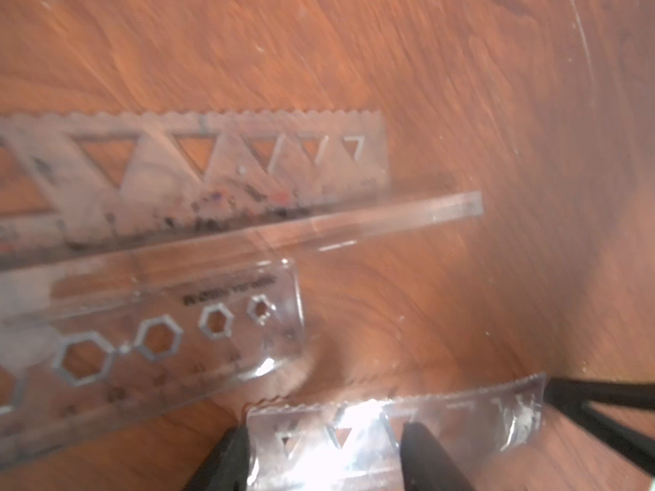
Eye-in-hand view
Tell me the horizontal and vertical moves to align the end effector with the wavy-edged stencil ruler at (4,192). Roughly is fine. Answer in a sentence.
You'd go 3 inches to the left and 3 inches up.

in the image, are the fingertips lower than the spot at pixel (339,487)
No.

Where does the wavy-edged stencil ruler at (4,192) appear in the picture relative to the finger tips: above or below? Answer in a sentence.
In the picture, the wavy-edged stencil ruler at (4,192) is above the finger tips.

